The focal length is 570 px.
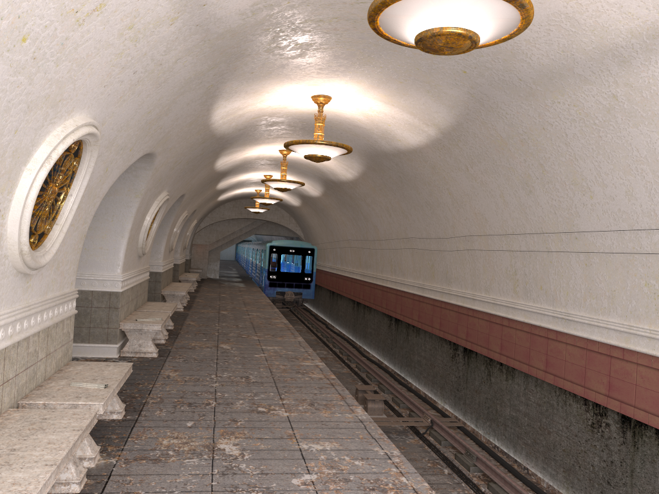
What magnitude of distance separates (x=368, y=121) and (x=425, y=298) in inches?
166

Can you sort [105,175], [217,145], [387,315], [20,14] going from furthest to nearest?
1. [387,315]
2. [217,145]
3. [105,175]
4. [20,14]

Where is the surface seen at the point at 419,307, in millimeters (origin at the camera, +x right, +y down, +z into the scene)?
(1889, 1266, 12006)

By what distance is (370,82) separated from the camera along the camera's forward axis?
7353 millimetres

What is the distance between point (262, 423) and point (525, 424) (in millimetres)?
4043

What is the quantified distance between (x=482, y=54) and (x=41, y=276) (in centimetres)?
451

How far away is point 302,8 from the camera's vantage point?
5023 millimetres

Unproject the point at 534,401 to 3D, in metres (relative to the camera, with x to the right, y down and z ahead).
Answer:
(2.76, 2.07, 7.68)

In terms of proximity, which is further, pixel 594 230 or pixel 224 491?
pixel 594 230

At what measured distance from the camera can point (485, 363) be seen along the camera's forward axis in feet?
30.0

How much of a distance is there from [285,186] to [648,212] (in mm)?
8517

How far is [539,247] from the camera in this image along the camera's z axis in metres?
7.38

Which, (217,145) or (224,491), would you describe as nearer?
(224,491)

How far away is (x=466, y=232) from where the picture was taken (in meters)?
9.42

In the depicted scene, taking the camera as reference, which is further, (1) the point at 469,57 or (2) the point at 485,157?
(2) the point at 485,157

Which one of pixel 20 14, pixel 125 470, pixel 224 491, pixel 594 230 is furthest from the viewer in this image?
pixel 594 230

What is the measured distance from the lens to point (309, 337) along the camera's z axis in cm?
1902

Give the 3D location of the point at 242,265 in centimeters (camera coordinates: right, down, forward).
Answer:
(-735, 154, 4807)

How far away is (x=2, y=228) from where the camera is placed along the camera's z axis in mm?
3596

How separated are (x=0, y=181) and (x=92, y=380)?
7.55 ft

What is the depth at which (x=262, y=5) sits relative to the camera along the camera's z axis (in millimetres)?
4692

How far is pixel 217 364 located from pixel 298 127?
14.9 ft

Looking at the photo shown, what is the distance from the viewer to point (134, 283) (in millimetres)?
9732
